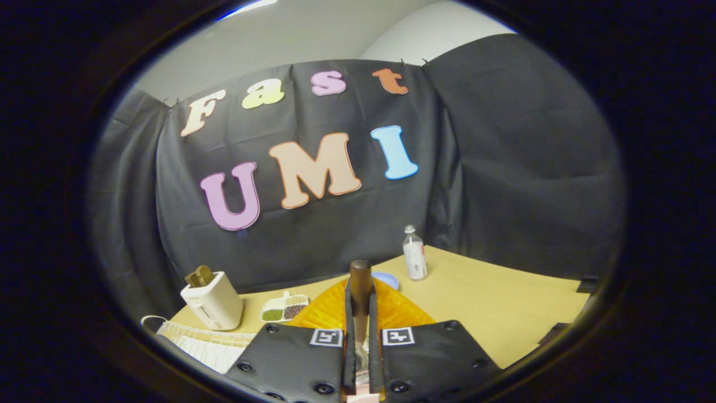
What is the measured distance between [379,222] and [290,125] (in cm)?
71.3

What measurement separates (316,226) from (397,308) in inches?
29.82

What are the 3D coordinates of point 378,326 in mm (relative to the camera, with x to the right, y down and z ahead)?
(8, 65, 71)

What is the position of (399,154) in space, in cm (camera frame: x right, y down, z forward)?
(19.5, -32.6, 91.3)

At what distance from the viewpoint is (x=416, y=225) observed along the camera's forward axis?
2.957 feet

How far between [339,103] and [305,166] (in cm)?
46.7

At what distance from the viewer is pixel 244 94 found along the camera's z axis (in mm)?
687

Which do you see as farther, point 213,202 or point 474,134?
point 474,134

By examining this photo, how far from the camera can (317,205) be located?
812 millimetres

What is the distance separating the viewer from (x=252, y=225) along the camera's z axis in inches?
28.39

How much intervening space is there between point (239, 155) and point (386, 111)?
0.83 m

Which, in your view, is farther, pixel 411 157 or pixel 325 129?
pixel 411 157

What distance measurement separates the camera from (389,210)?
891 mm

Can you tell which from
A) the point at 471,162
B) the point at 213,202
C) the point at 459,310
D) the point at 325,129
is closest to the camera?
the point at 459,310

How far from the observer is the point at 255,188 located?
2.383 ft

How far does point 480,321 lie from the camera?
0.835ft

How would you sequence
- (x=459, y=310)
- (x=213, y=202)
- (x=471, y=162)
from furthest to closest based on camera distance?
(x=471, y=162)
(x=213, y=202)
(x=459, y=310)

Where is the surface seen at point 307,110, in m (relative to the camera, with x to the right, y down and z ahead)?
(-0.286, -0.590, 0.800)

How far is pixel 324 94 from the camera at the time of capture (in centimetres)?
82.6

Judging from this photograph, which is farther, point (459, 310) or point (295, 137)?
point (295, 137)

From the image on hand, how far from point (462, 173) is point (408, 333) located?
1.16m

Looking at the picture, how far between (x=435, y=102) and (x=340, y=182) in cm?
88.5

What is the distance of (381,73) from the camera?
91.3cm
